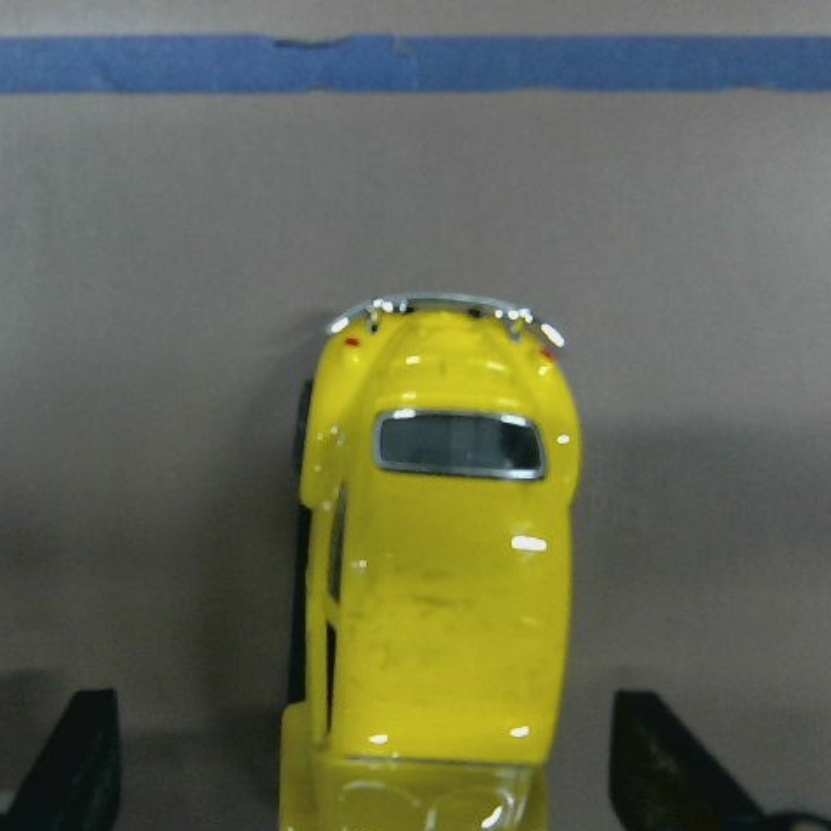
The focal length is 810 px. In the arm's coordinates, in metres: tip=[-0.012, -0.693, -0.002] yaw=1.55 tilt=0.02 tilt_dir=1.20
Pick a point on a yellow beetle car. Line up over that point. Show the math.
Yellow beetle car: at (439, 435)
Spot straight below the gripper: (357, 711)
Error right in the image ≈ 0.010 m
Error up in the image ≈ 0.059 m
Image right, in the arm's axes = (cos(yaw), sin(yaw)) = (cos(1.55), sin(1.55)) = (0.021, 1.000)
Image up, in the arm's axes = (-sin(yaw), cos(yaw)) = (-1.000, 0.021)
Move = error right * image right + error up * image up = 0.010 * (0.021, 1.000) + 0.059 * (-1.000, 0.021) = (-0.059, 0.011) m
Target = tip + move = (-0.012, -0.693) + (-0.059, 0.011) = (-0.071, -0.682) m
Length of the move = sqrt((-0.059)^2 + 0.011^2) = 0.060 m
Lined up before moving (within 0.02 m)? 0.060 >= 0.02, so no
